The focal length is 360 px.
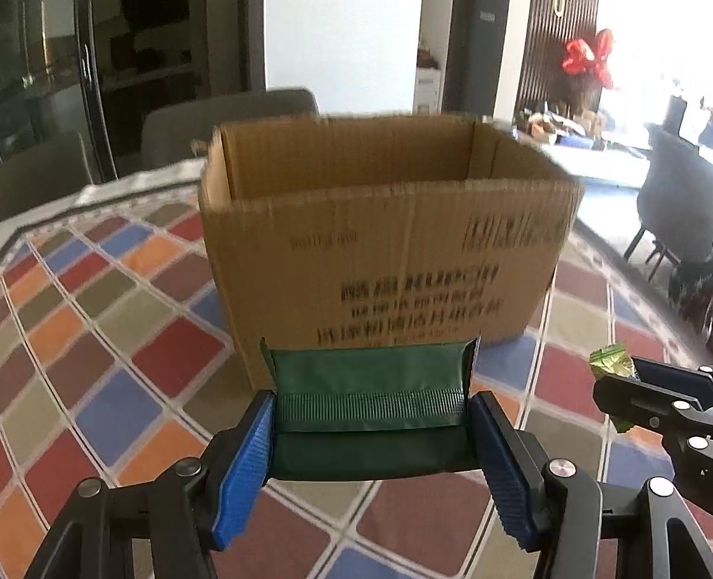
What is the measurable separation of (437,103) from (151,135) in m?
3.30

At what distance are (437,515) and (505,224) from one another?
6.98 inches

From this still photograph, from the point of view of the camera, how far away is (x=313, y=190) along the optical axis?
0.30 metres

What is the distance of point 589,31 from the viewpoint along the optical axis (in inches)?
68.75

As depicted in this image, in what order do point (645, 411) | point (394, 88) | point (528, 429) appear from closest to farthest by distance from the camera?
point (645, 411) → point (528, 429) → point (394, 88)

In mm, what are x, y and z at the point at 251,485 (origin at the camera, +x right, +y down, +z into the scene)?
(-29, 52, 85)

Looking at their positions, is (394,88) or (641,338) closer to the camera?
(641,338)

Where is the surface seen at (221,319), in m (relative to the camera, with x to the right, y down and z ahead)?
(-0.119, 0.025, 0.305)

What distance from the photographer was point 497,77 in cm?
244.2

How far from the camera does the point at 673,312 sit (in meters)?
0.32

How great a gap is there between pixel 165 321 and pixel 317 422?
255mm

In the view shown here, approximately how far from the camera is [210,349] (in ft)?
0.91

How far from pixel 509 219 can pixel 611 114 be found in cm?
317.1

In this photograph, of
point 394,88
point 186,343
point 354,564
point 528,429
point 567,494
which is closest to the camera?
point 567,494

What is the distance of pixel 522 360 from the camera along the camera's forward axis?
0.27 meters

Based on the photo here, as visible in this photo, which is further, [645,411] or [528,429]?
[528,429]

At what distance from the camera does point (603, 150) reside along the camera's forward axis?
2.09 metres

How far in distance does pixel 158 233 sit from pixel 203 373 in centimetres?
25.0

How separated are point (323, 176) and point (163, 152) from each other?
49.3cm

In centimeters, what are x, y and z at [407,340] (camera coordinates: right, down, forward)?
(3.5, 3.5, 24.6)

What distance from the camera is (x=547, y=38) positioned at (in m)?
1.81

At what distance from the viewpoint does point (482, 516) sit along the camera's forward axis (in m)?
0.18

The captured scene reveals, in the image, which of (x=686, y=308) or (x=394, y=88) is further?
(x=394, y=88)
